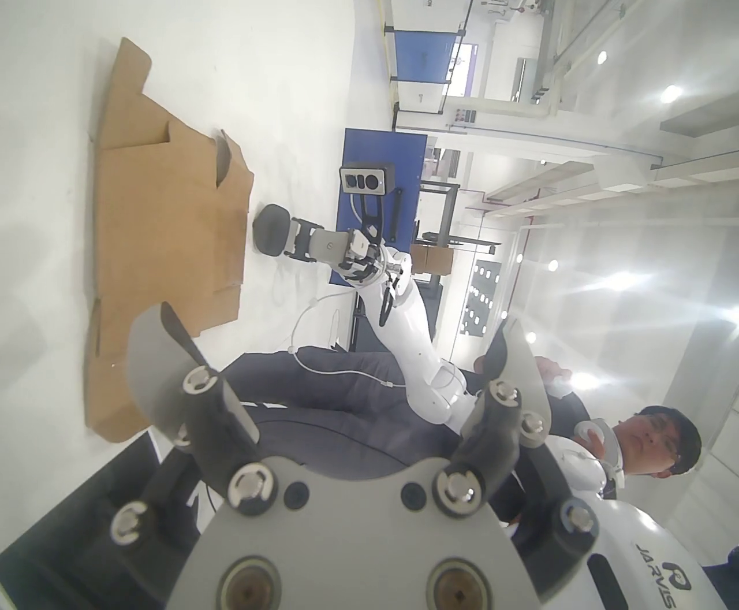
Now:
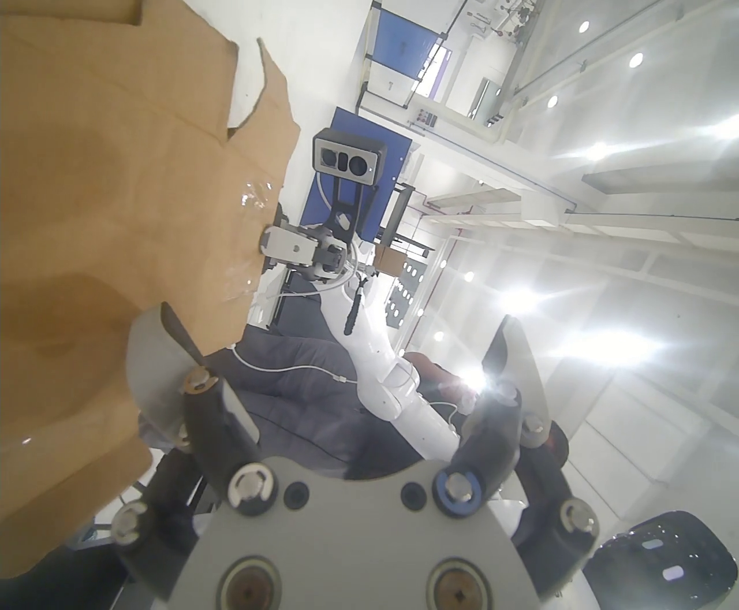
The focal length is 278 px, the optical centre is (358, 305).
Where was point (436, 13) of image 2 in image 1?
[448, 15]
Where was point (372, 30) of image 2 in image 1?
[391, 53]
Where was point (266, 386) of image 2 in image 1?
[335, 402]
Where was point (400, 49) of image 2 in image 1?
[422, 60]
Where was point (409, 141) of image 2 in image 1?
[424, 137]
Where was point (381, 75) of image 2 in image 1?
[409, 91]
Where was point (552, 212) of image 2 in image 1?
[635, 173]
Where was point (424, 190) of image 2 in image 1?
[481, 187]
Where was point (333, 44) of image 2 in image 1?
[315, 73]
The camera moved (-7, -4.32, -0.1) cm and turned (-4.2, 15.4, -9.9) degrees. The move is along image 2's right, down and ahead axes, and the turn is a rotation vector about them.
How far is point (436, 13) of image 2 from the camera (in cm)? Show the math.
Match in image 1: (448, 15)
Lens distortion: too large to triangulate
Estimated depth ~ 320.3 cm
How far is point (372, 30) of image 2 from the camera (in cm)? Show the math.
Match in image 1: (391, 53)
Lens distortion: too large to triangulate
Estimated depth ~ 374.7 cm
